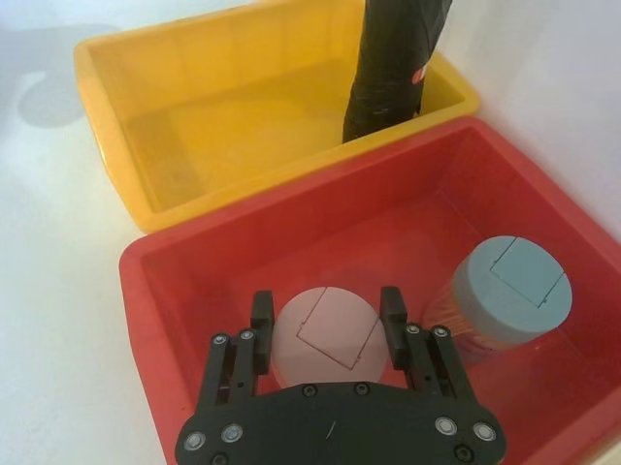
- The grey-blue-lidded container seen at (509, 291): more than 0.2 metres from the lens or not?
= No.
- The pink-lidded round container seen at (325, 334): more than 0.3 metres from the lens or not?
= No.
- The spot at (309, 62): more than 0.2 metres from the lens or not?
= Yes.
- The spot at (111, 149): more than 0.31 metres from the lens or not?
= No.
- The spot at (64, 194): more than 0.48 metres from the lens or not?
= No.
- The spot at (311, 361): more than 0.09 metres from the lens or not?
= Yes.
